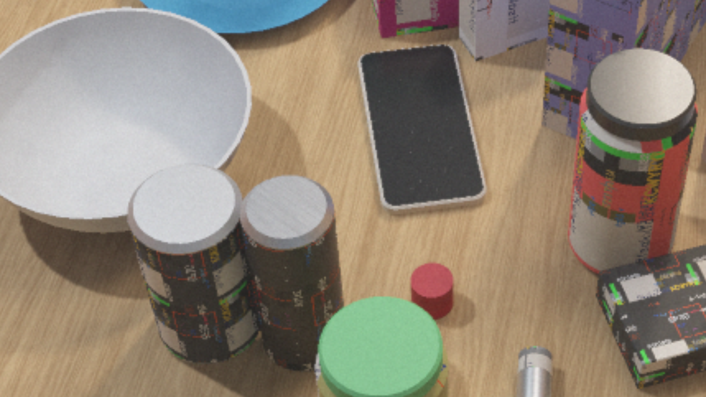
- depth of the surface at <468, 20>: 107 centimetres
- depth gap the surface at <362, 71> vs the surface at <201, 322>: 18 centimetres
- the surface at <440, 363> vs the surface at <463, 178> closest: the surface at <440, 363>
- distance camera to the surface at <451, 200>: 100 centimetres
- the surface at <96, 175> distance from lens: 104 centimetres
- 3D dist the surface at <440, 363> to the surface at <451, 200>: 22 centimetres
